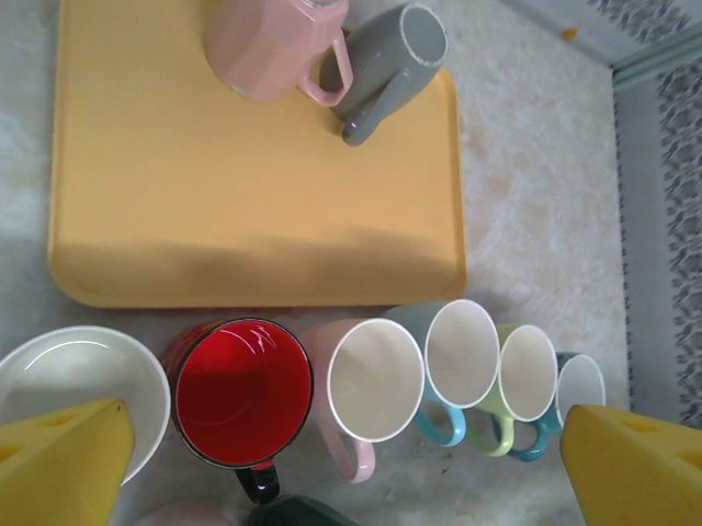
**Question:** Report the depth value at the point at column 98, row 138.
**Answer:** Around 30.2 cm

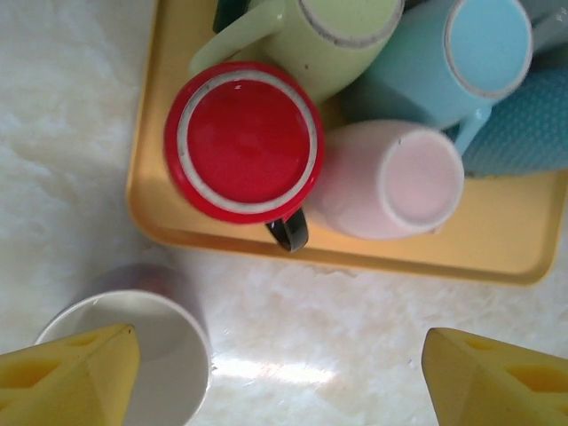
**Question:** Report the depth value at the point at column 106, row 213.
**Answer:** Around 23.9 cm

